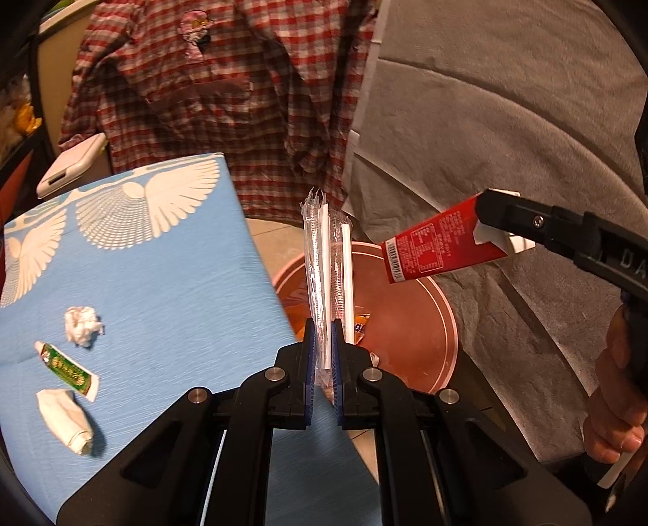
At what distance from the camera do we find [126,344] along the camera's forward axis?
17.0cm

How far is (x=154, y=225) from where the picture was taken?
268 millimetres

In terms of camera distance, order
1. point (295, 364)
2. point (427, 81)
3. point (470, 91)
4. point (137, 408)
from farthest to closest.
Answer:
point (427, 81), point (470, 91), point (137, 408), point (295, 364)

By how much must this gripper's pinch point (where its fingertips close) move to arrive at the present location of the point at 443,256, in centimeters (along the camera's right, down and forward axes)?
(7.7, -3.9, 1.9)

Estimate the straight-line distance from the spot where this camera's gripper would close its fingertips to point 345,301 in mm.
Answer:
20

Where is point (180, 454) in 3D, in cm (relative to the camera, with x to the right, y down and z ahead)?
(-3.4, 4.5, 3.8)

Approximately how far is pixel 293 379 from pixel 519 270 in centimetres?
28.5

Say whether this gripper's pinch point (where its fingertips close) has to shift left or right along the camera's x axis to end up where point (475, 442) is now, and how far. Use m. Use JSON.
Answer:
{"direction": "right", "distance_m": 0.041}

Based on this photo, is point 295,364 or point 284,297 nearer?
point 295,364

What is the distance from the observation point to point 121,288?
0.673 ft

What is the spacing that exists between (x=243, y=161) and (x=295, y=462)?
26.34 inches

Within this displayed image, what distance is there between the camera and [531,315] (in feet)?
0.717

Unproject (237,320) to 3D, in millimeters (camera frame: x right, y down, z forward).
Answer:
(-77, 50, 205)

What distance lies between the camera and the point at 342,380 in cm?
7.4

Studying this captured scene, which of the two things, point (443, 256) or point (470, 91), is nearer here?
point (443, 256)

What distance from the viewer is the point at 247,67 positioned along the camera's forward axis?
40.2cm

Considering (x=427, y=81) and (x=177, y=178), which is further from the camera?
(x=177, y=178)

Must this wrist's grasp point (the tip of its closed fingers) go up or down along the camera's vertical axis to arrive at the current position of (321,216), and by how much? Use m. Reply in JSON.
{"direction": "up", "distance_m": 0.066}

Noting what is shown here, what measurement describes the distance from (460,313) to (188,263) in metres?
0.362

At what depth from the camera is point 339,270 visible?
148 mm

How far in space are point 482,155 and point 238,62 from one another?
1.711 ft

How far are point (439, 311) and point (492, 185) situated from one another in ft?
0.602

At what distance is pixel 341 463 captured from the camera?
141 millimetres

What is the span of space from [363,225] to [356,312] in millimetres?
165

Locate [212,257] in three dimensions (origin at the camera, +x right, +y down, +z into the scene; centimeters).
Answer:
(-11.8, -0.6, 24.4)

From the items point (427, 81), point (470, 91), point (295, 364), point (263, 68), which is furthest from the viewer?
point (263, 68)

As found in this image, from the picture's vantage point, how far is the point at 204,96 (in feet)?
1.461
